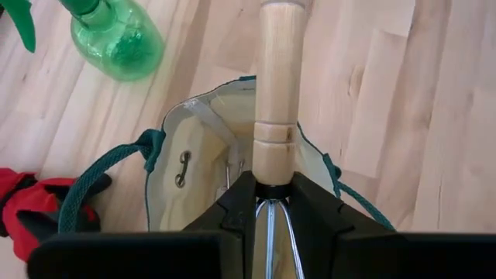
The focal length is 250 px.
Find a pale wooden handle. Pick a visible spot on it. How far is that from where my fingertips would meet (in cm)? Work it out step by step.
Where the fingertips would meet: pixel (273, 185), depth ≈ 11.0 cm
Pale wooden handle: pixel (283, 14), depth ≈ 8.8 cm
Forward = object depth − fingertip depth = 8.8 − 11.0 = -2.2 cm
Right of the fingertips ≈ 0.2 cm
Down from the fingertips ≈ -6.4 cm
Distance = √(forward² + right² + down²) = √((-2.2)² + 0.2² + (-6.4)²) = 6.8 cm
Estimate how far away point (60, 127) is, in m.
0.306
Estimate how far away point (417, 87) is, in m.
0.311
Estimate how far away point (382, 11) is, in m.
0.328
